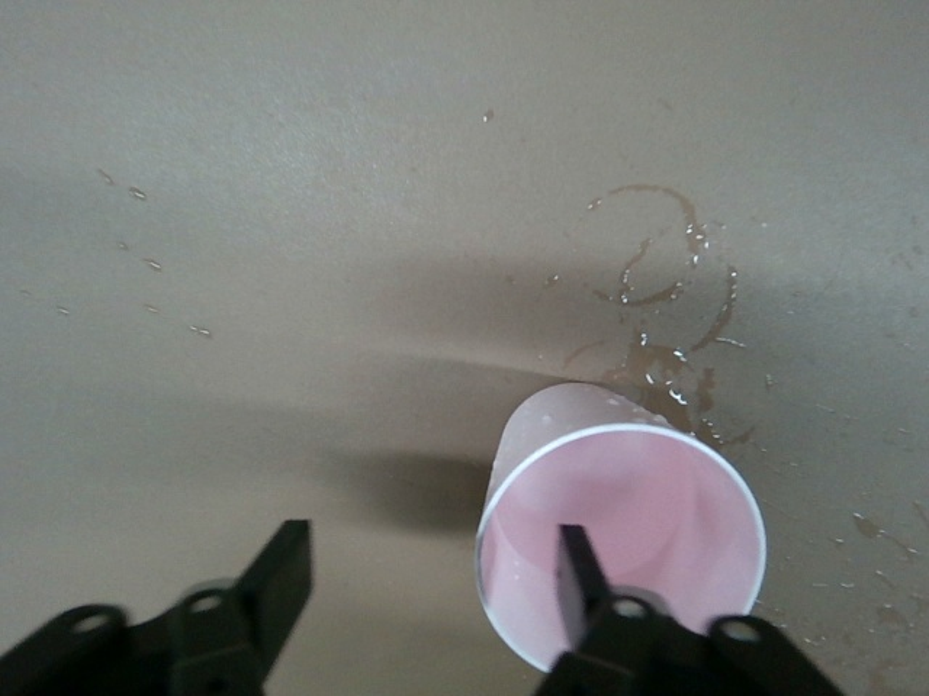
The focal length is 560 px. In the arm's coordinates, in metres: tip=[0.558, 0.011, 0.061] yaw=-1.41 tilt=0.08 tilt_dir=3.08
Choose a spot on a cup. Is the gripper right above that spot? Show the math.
Cup: at (653, 492)
Going straight down, the gripper lands at: (446, 477)
Error right in the picture: about 0.081 m
Error up in the picture: about -0.001 m
Picture right, in the arm's axes = (cos(yaw), sin(yaw)) = (cos(-1.41), sin(-1.41)) = (0.160, -0.987)
Picture up, in the arm's axes = (-sin(yaw), cos(yaw)) = (0.987, 0.160)
Move = error right * picture right + error up * picture up = 0.081 * (0.160, -0.987) + (-0.001) * (0.987, 0.160) = (0.012, -0.080) m
New position = tip + move = (0.558, 0.011) + (0.012, -0.080) = (0.570, -0.069) m
Distance to move = sqrt(0.012^2 + (-0.080)^2) = 0.081 m
Lined up (within 0.02 m)? 0.081 >= 0.02, so no
